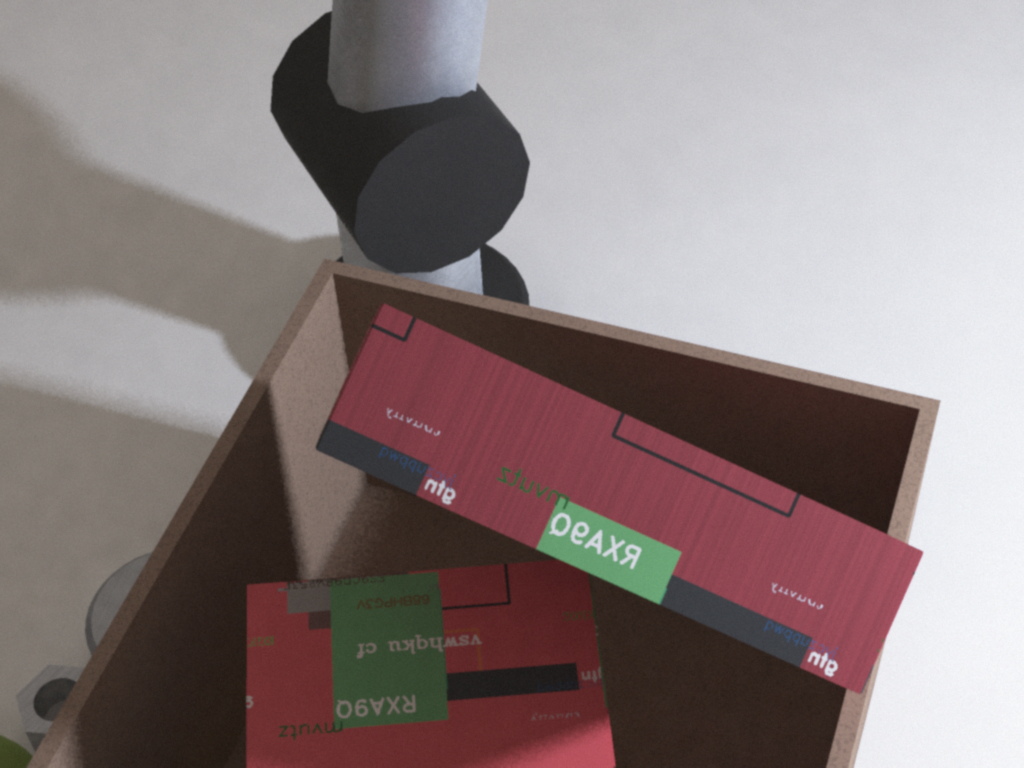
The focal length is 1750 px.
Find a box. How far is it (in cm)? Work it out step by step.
Location: (618, 498)
Edges: (347, 375), (892, 623)
Size in pixels = sqrt((892 - 347)**2 + (623 - 375)**2) = 599 px
True size ~ 21.0 cm
Depth = focal length * true size / size in pixels = 1750 * 21.0 / 599 = 61.4 cm
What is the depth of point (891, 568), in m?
0.62
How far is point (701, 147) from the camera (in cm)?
115.0
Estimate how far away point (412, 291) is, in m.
0.84
